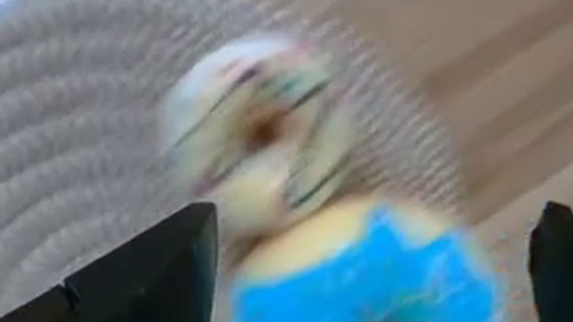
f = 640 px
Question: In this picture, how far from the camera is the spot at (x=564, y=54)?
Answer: Roughly 0.194m.

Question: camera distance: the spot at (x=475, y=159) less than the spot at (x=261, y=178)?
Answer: No.

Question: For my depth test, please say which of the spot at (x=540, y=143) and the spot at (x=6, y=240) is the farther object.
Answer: The spot at (x=540, y=143).

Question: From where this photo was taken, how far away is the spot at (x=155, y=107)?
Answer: Roughly 0.171m.

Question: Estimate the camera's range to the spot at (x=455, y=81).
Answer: Roughly 0.190m.

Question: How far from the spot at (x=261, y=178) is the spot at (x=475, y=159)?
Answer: Roughly 0.079m.

